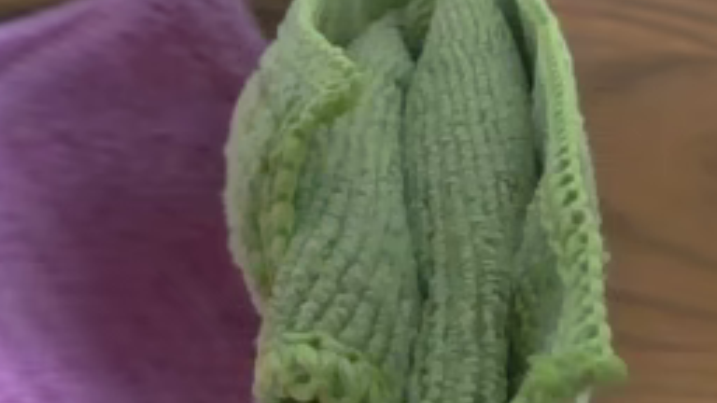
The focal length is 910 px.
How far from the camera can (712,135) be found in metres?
0.296

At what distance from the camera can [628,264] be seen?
0.280 m

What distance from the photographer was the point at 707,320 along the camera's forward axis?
0.925 feet

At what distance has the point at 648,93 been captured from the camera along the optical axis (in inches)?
11.57

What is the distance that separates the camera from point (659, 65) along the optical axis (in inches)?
11.71

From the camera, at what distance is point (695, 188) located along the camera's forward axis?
29.1cm

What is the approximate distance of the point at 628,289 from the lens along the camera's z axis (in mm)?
278

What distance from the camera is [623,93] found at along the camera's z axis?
0.292 meters
